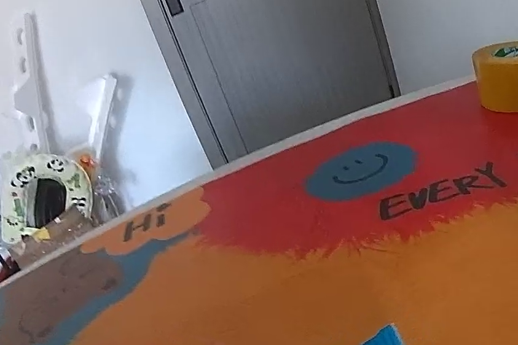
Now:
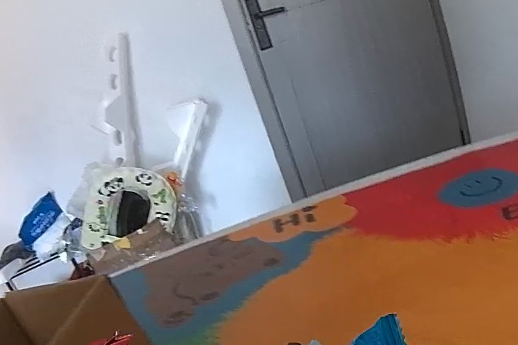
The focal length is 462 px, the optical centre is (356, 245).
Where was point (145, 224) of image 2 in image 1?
[62, 212]
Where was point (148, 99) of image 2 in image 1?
[58, 79]
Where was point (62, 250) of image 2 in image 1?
out of view
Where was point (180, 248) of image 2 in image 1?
[38, 263]
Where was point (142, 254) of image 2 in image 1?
[63, 243]
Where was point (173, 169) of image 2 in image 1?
[87, 150]
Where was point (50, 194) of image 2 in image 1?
out of view
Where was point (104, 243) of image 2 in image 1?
[23, 236]
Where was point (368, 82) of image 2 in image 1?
[287, 41]
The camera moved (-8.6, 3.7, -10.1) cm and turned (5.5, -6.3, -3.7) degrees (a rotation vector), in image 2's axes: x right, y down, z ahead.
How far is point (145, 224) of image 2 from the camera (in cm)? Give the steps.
Same point in image 1: (62, 212)
Lens distortion: too large to triangulate
Depth: about 165.3 cm
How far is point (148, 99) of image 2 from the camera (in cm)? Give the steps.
Same point in image 1: (58, 79)
Lens distortion: too large to triangulate
Depth: about 168.9 cm
